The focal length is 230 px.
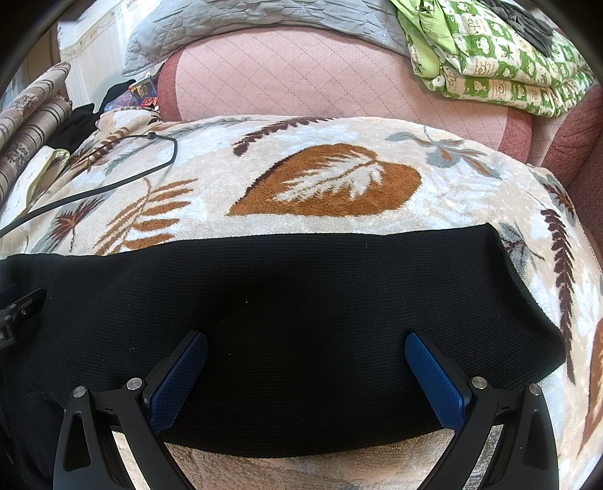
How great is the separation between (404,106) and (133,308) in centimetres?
40.9

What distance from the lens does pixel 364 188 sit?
176 mm

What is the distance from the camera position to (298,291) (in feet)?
0.38

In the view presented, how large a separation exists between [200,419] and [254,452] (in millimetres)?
28

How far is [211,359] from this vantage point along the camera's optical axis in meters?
0.10

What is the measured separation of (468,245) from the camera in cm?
12.6

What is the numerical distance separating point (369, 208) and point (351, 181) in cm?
3.5

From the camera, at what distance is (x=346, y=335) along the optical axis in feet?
0.34

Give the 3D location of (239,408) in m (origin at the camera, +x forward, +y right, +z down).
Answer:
(0.086, -0.027, 0.063)

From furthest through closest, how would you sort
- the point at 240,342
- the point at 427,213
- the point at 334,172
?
1. the point at 334,172
2. the point at 427,213
3. the point at 240,342

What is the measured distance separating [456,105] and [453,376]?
0.39m

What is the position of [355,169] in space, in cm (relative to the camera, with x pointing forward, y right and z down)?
(19.3, 4.9, -8.6)

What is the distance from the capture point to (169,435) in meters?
0.07

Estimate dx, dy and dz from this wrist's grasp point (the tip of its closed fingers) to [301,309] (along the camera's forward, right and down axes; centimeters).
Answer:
(-1.7, -0.1, -1.5)

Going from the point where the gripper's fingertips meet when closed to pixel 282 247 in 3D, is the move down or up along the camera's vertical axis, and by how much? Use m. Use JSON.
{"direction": "up", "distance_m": 0.046}

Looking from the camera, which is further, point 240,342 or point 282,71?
point 282,71

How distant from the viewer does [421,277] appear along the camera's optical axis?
4.62 inches

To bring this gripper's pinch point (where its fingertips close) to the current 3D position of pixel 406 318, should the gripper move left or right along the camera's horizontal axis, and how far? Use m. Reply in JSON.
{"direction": "right", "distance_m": 0.052}

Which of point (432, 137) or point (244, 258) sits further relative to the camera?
point (432, 137)

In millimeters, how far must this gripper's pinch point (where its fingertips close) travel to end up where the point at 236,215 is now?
92

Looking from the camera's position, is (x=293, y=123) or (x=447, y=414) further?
(x=293, y=123)

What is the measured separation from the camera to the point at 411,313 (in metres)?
0.11

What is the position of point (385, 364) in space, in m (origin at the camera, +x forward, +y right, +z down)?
(0.095, 0.039, 0.045)

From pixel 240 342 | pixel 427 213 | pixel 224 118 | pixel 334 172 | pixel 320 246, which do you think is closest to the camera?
pixel 240 342

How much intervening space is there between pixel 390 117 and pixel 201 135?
0.28 metres

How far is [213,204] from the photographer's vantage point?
6.63 inches

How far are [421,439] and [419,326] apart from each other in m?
0.06
